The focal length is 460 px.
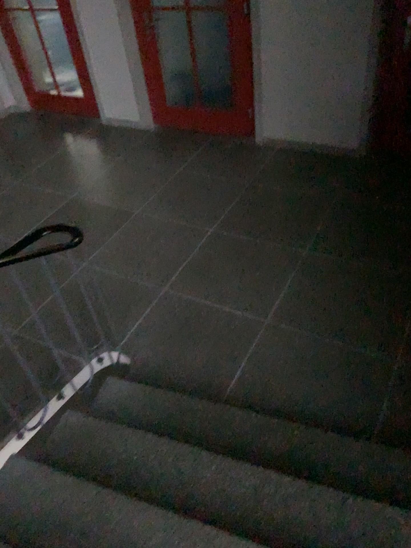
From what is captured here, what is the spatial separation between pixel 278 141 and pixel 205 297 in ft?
6.54

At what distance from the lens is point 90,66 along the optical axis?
4.68 m

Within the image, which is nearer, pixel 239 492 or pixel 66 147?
pixel 239 492

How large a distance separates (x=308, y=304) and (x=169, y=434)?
1183mm

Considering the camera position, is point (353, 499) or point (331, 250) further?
point (331, 250)

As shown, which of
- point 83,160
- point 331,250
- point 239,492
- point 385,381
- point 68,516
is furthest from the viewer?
point 83,160

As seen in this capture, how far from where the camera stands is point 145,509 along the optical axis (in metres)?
1.55

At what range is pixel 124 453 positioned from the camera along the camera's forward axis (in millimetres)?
1852

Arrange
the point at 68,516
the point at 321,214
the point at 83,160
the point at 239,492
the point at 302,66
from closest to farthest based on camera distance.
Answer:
the point at 68,516, the point at 239,492, the point at 321,214, the point at 302,66, the point at 83,160

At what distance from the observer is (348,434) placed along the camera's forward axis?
206cm

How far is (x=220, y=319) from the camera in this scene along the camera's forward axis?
2.76 meters

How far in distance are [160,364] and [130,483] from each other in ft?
2.92

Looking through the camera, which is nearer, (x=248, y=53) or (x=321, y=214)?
(x=321, y=214)

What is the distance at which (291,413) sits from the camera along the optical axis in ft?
7.29

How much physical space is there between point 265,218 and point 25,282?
1783 millimetres

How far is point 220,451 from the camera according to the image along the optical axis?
198 cm

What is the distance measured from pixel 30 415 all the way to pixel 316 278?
1875 mm

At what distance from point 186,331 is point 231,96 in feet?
8.19

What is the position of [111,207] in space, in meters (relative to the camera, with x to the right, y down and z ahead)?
(-0.77, -0.50, 3.79)

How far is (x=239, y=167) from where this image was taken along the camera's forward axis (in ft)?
13.2

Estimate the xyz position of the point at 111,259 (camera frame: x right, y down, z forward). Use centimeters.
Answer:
(-67, -7, 328)

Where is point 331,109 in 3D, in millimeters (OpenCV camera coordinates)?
(1052, -1314, 3764)

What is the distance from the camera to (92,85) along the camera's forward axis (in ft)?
15.8
